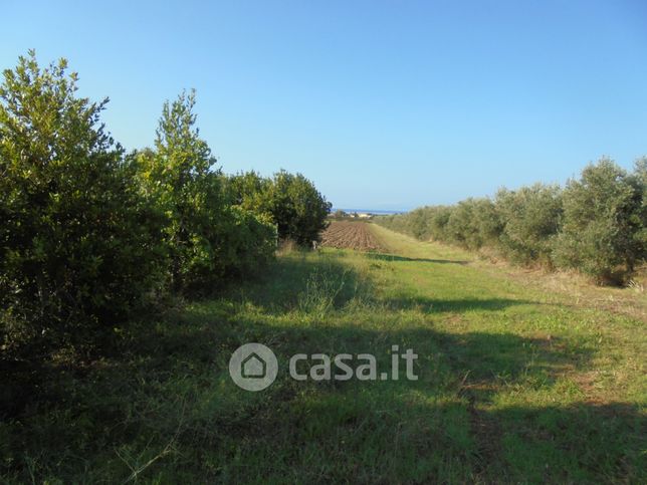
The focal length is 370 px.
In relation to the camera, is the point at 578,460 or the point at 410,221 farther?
the point at 410,221

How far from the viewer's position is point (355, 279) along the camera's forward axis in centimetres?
1059

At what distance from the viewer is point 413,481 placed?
110 inches

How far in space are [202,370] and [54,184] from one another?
2485mm

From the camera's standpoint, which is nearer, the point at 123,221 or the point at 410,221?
the point at 123,221

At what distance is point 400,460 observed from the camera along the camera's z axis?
2.97m

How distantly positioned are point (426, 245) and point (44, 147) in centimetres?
3849

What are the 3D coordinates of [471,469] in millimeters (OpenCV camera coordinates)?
(1193, 1827, 2939)

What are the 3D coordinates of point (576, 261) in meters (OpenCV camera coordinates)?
(9.44, 0.71, 13.64)

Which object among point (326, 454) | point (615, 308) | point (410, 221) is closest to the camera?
point (326, 454)

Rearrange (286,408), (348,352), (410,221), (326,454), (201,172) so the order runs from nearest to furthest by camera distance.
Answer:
1. (326,454)
2. (286,408)
3. (348,352)
4. (201,172)
5. (410,221)

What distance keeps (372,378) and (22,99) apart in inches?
190

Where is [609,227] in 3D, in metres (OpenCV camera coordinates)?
(9.62, -0.51, 12.29)

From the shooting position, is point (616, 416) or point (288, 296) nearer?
point (616, 416)

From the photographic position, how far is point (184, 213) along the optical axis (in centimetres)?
696

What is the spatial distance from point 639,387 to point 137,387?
227 inches

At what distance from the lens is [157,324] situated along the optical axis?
17.0 ft

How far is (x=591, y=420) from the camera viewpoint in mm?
3668

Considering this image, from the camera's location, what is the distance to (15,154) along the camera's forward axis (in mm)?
3457

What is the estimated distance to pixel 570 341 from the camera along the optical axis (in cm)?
612

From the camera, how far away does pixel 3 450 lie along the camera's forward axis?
2510 mm

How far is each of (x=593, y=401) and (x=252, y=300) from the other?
17.9 feet

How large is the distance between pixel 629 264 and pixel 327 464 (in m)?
14.6
